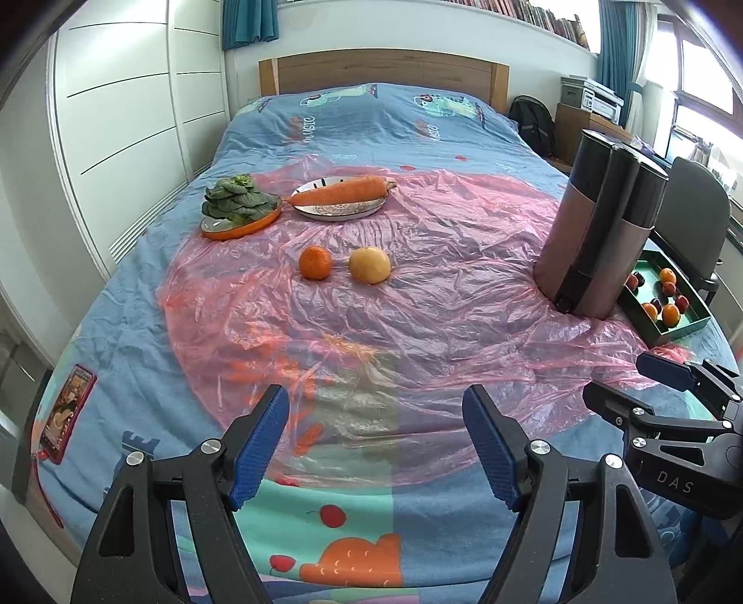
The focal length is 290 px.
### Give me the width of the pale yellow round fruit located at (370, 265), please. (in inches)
My estimate is 2.1 inches.

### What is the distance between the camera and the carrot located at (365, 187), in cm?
The camera is 49.8 centimeters from the carrot located at (365, 187).

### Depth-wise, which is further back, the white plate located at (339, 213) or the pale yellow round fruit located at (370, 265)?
The white plate.

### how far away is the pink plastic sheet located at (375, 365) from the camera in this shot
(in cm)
I'd estimate 27.3 centimeters.

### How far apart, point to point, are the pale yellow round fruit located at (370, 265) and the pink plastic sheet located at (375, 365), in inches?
About 5.2 inches.

